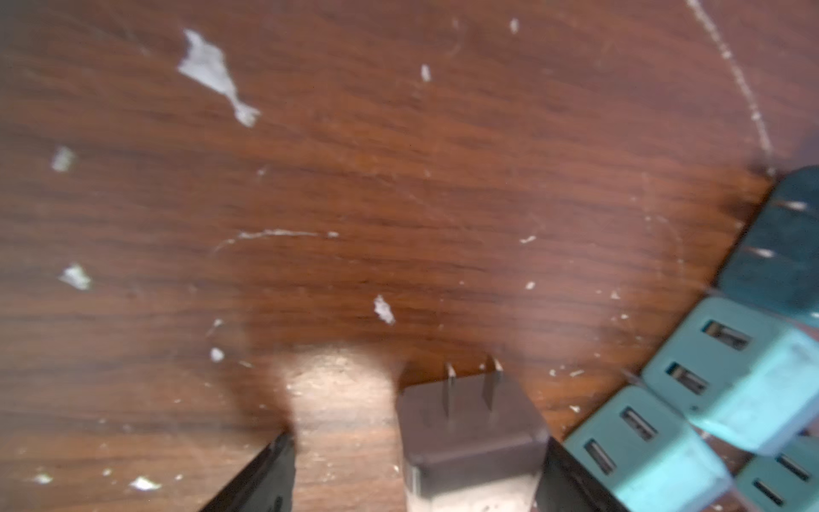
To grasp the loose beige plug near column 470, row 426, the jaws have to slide right.
